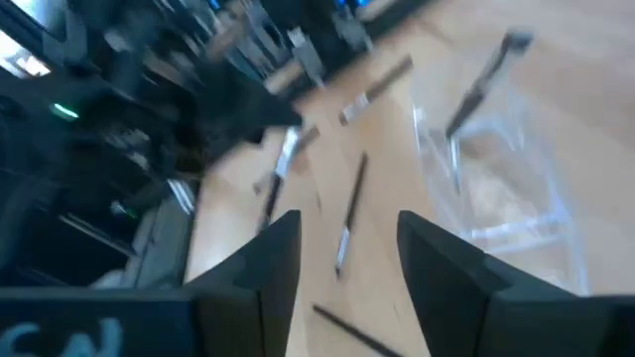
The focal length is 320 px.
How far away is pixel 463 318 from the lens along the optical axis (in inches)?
2.67

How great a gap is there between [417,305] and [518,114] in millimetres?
277

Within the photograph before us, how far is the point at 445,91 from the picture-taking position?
37.6cm

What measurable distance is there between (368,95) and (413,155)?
0.161 meters

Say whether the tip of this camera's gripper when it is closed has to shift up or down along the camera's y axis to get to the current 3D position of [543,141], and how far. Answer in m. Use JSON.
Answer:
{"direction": "up", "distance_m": 0.050}

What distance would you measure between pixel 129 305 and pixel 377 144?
1.213ft

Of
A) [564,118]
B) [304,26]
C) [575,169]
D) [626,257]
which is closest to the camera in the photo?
[626,257]

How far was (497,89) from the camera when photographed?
0.331 metres

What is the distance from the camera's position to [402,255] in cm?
10.2

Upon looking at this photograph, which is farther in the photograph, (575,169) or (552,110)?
(552,110)

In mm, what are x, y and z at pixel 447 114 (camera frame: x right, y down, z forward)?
(143, -71, 350)

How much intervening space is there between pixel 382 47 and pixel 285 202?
1.049 ft

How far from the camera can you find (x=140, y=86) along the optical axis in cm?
21.0

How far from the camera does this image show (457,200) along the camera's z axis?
10.90 inches

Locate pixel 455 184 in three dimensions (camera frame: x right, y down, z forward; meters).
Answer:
(0.125, 0.005, 0.288)

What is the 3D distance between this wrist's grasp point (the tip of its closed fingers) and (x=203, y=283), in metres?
0.058

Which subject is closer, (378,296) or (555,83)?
(378,296)

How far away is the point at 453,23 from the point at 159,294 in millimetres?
534

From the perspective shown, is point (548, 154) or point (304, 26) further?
point (304, 26)

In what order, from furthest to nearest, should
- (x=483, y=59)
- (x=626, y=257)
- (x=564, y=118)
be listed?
(x=483, y=59)
(x=564, y=118)
(x=626, y=257)

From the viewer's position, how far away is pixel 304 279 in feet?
1.054

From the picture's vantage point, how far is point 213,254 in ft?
1.458

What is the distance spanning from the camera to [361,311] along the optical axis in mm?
263

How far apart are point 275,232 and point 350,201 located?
0.266 meters

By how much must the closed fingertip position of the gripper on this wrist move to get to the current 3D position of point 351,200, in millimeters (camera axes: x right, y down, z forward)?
(27, 5, 241)

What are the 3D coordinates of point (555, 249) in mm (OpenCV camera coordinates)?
(158, 47, 212)

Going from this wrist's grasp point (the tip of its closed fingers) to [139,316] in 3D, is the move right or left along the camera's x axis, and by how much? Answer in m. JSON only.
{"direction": "left", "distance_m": 0.029}
